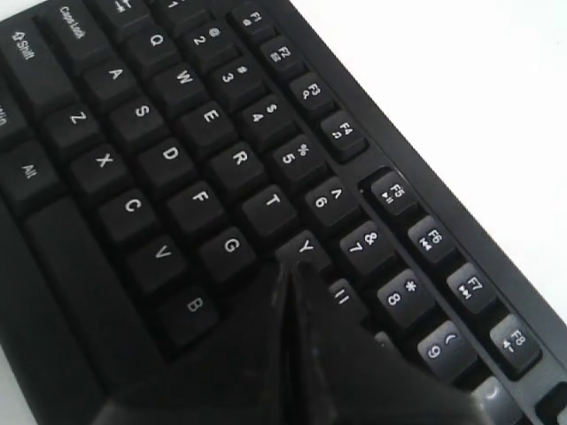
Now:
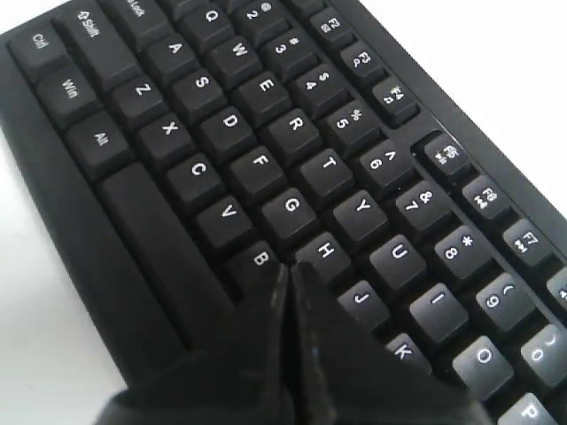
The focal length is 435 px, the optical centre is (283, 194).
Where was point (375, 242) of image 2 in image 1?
hidden
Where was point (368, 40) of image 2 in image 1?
[320, 70]
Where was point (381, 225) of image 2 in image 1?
[323, 268]
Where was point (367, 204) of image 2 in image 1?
[310, 245]
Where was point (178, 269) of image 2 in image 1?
[104, 316]
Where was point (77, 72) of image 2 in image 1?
[8, 97]
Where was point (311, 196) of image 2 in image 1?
[252, 236]
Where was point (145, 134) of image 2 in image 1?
[77, 166]
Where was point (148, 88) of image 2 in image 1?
[83, 116]
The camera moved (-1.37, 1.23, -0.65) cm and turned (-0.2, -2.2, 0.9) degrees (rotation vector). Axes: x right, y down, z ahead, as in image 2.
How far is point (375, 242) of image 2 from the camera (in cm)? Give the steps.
In image 1: hidden, so can't triangulate
Estimated depth ≈ 14.2 cm
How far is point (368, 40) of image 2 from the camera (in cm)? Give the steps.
In image 1: (320, 70)
Lens distortion: small
Corrected for the turn = (320, 70) rotated by (0.2, 2.2, -0.9) degrees = (335, 67)
Disparity in x = 335 - 368 = -33 px
Pixels from centre = 335 - 283 = 52 px
Depth = (focal length * move right - pixels from centre * move ahead) / disparity = (435 * (-1.37) - 52 * (-0.65)) / (-33) = (-595.95 - (-33.8)) / (-33) = -562.15 / (-33) = 17.0 cm
